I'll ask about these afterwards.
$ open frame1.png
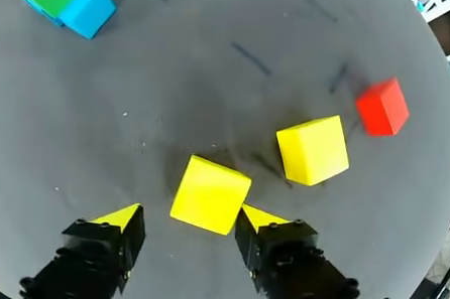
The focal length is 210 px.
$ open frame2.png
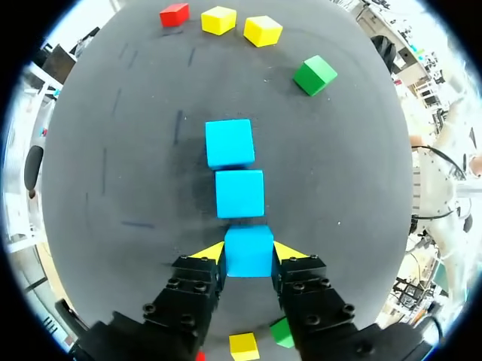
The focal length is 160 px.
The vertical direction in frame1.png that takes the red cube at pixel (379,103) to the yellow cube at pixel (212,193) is down.
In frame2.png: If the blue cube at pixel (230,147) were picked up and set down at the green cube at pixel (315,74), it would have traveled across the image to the right.
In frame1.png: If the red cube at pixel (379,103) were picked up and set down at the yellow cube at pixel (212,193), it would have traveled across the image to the left.
